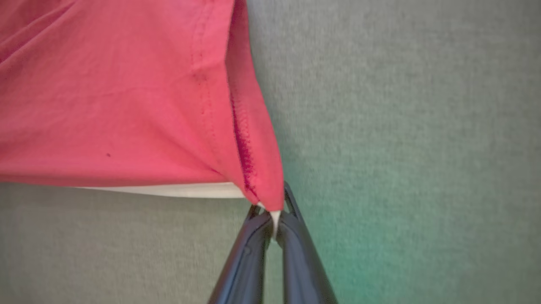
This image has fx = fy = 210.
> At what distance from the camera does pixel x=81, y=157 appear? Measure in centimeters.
16.9 cm
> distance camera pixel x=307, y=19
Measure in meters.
0.148 m
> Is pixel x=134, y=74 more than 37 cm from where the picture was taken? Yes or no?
no
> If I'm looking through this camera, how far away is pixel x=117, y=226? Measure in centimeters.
17.3 cm
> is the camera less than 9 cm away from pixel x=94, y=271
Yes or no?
no
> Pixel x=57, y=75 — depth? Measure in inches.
7.1 in
